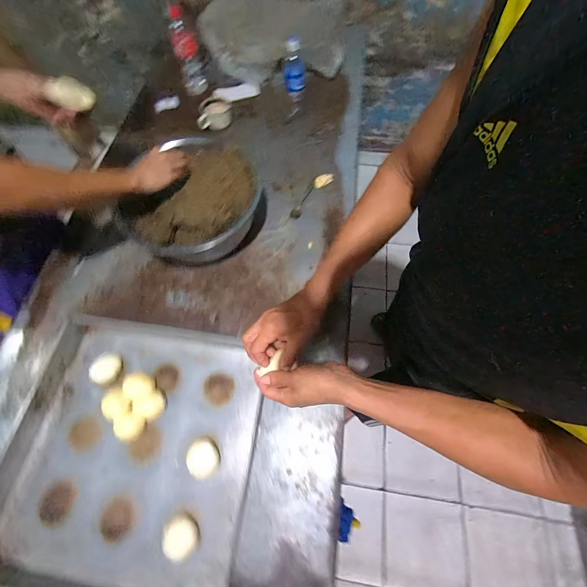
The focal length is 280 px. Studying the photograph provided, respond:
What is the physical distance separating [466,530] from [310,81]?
70.03 inches

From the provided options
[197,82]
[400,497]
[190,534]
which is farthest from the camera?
[400,497]

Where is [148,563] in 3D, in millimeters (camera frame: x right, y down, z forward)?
(-263, 488, 501)

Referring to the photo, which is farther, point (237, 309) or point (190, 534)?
point (237, 309)

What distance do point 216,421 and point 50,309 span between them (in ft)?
1.688

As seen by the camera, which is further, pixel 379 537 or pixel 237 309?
pixel 379 537

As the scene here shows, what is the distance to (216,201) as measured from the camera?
0.708m

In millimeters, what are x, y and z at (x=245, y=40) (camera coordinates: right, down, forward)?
(-194, -1014, 1109)

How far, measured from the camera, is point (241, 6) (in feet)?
3.443

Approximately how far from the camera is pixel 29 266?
0.692 meters

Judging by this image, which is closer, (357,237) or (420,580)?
(357,237)

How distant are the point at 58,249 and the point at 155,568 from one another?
742 mm

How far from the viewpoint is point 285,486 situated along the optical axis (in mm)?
530

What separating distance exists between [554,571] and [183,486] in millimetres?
1388

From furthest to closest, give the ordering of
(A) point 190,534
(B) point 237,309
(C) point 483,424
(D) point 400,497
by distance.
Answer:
1. (D) point 400,497
2. (B) point 237,309
3. (A) point 190,534
4. (C) point 483,424

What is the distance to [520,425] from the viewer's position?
31.7 cm

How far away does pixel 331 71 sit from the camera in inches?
39.60

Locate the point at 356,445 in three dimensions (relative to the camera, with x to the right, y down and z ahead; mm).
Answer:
(271, 653, 1191)

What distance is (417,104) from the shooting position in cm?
149.7

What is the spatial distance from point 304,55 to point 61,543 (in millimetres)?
1361

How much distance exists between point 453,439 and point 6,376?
0.931m

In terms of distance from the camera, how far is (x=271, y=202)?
78.4 cm

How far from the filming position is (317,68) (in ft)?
3.164
